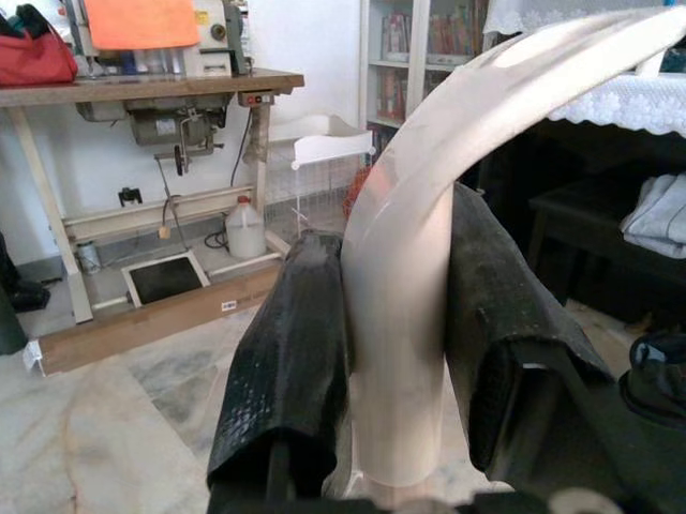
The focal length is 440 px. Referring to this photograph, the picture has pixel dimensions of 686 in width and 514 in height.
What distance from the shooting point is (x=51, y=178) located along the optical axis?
4.506 ft

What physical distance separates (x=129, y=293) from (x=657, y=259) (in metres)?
1.344

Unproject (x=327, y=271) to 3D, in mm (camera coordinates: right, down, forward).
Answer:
(-3, 4, 75)

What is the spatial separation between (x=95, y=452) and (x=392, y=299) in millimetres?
1064

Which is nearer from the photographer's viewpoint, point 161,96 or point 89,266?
point 161,96

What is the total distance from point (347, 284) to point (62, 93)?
1.157 m

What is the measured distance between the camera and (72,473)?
2.835ft

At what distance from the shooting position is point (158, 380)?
3.490 ft

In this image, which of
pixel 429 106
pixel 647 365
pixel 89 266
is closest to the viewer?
pixel 429 106

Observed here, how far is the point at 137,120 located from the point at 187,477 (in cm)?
99.1

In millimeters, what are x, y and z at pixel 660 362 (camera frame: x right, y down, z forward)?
(577, 205, 788)

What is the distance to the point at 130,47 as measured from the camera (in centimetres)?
110.6

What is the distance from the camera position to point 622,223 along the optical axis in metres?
0.880

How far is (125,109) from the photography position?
1131 millimetres

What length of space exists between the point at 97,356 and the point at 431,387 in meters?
1.261

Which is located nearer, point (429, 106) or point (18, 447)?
point (429, 106)

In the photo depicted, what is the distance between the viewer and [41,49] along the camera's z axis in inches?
38.83

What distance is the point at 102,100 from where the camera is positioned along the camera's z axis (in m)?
1.018

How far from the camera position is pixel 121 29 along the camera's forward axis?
3.550 feet

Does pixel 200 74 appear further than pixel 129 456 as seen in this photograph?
Yes

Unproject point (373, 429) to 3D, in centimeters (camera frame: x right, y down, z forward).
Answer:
(0.6, 3.8, 9.2)

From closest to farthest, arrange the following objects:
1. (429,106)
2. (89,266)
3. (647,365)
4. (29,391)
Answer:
(429,106) → (647,365) → (29,391) → (89,266)

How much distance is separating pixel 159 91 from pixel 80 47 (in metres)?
0.233
